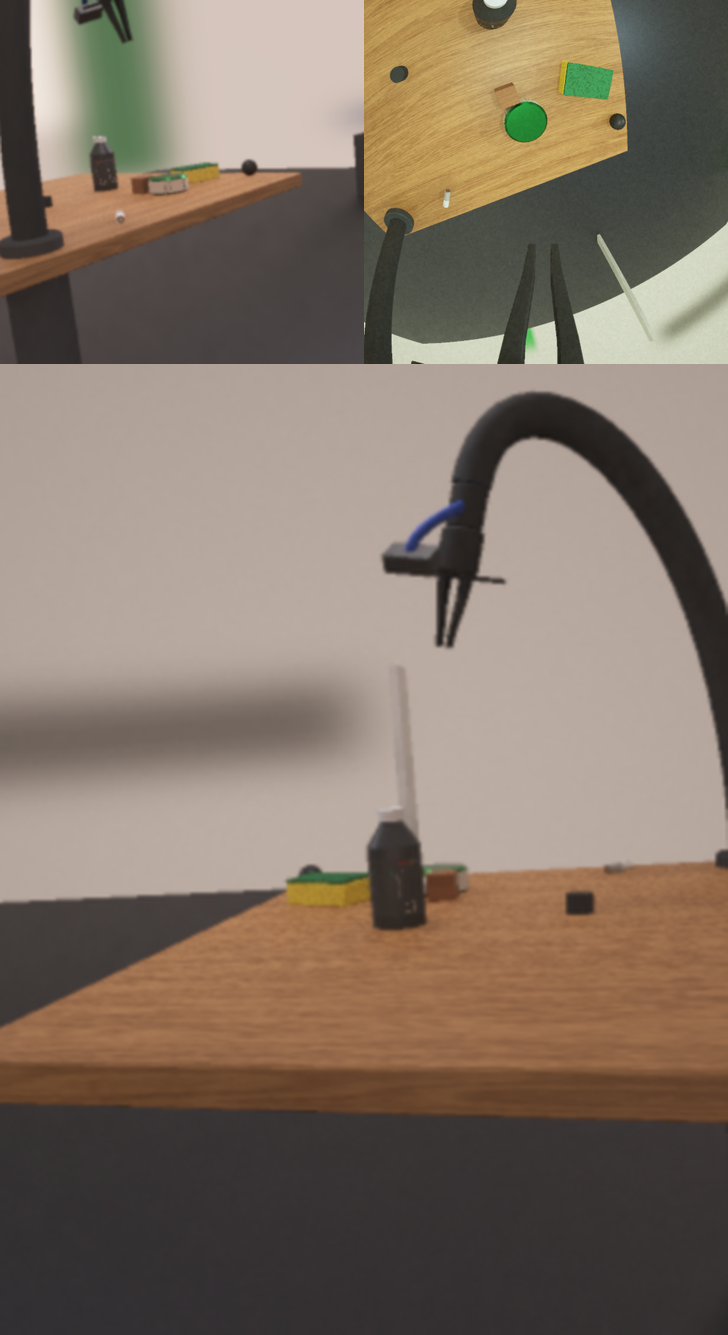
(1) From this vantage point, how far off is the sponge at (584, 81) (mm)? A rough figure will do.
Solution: Approximately 350 millimetres.
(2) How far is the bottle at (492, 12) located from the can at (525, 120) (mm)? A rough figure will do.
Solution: Approximately 210 millimetres.
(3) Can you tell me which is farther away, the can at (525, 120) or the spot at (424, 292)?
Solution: The spot at (424, 292).
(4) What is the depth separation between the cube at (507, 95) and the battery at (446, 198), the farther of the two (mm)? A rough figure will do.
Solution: Approximately 114 millimetres.
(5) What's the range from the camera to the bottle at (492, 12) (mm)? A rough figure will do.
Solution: Approximately 189 millimetres.
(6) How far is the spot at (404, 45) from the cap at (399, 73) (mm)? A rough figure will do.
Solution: Approximately 57 millimetres.
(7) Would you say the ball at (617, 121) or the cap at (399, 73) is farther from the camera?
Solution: The ball.
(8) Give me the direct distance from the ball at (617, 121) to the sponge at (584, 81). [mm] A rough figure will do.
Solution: Approximately 128 millimetres.
